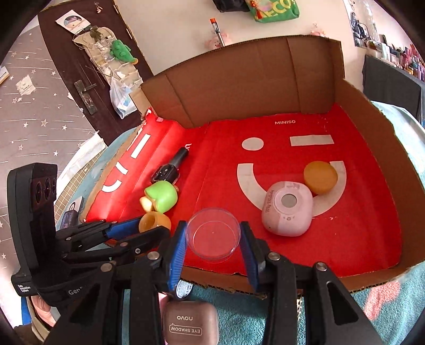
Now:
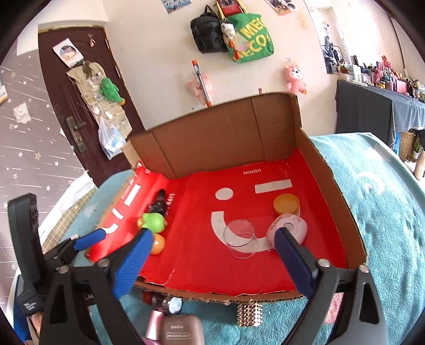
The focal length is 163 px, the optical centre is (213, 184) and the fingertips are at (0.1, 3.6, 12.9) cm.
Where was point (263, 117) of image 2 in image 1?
[301, 62]
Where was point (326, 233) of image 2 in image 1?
[378, 203]
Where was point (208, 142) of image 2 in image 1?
[233, 85]
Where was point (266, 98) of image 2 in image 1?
[304, 40]
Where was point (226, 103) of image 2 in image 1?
[257, 40]
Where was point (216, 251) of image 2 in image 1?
[243, 210]
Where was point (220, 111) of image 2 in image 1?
[249, 50]
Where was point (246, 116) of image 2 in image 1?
[280, 58]
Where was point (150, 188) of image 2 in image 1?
[161, 137]
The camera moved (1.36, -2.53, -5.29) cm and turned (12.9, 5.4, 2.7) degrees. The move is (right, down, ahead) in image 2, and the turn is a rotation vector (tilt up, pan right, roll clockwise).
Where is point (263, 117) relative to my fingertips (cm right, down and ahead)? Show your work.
Same point in image 1: (301, 62)
Lens distortion: too large to triangulate
Estimated depth: about 26.3 cm
Right of the camera: about 9.0 cm
Down from the camera: about -11.8 cm
From the fingertips = (right, down, depth) - fingertips = (9.0, -11.8, 26.3) - (0.1, 3.6, 12.9) = (8.9, -15.4, 13.4) cm
Would the fingertips close on that exact spot? no
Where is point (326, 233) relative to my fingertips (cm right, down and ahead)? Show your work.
Same point in image 1: (378, 203)
Lens distortion: too large to triangulate
Estimated depth: about 15.3 cm
Right of the camera: about 13.4 cm
Down from the camera: about 5.8 cm
From the fingertips = (right, down, depth) - fingertips = (13.4, 5.8, 15.3) - (0.1, 3.6, 12.9) = (13.3, 2.2, 2.4) cm
Would the fingertips close on that exact spot? no
